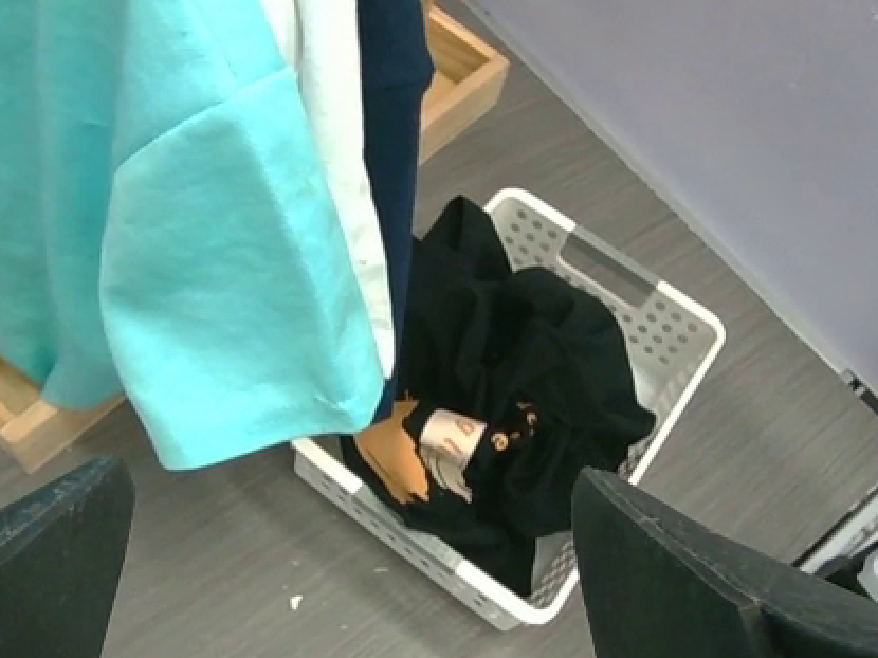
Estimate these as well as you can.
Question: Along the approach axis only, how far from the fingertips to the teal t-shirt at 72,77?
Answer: 18.4 cm.

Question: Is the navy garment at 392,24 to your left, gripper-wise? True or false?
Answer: False.

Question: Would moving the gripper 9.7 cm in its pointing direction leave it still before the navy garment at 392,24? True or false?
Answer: True.

